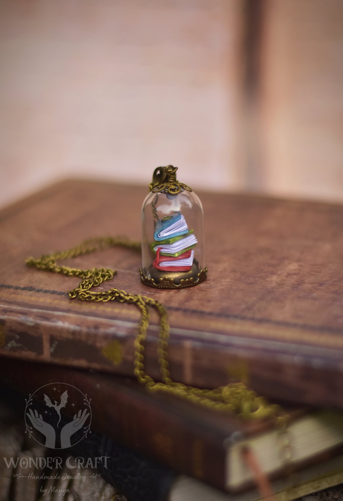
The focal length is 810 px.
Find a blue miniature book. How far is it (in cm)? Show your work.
Pixel: (170, 227)
Edge pixels: (153, 234), (185, 221)
Span in the image = sqrt((185 - 153)^2 + (234 - 221)^2) = 35 px
Real span: about 1.1 cm
Depth = focal length * real span / span in the image = 810 * 1.1 / 35 = 25.5 cm
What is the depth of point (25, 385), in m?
0.253
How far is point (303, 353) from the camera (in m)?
0.213
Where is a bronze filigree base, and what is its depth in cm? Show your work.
Pixel: (174, 277)
Edge pixels: (141, 279), (206, 275)
Span in the image = sqrt((206 - 141)^2 + (279 - 275)^2) = 65 px
Real span: about 2.0 cm
Depth = focal length * real span / span in the image = 810 * 2.0 / 65 = 24.9 cm
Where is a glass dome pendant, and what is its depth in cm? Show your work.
Pixel: (171, 233)
Edge pixels: (167, 165), (175, 287)
Span in the image = sqrt((175 - 167)^2 + (287 - 165)^2) = 122 px
Real span: about 3.8 cm
Depth = focal length * real span / span in the image = 810 * 3.8 / 122 = 25.2 cm
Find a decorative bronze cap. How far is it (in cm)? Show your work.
Pixel: (167, 181)
Edge pixels: (152, 177), (192, 190)
Span in the image = sqrt((192 - 152)^2 + (190 - 177)^2) = 42 px
Real span: about 1.3 cm
Depth = focal length * real span / span in the image = 810 * 1.3 / 42 = 25.1 cm
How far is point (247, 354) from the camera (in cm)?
21.7
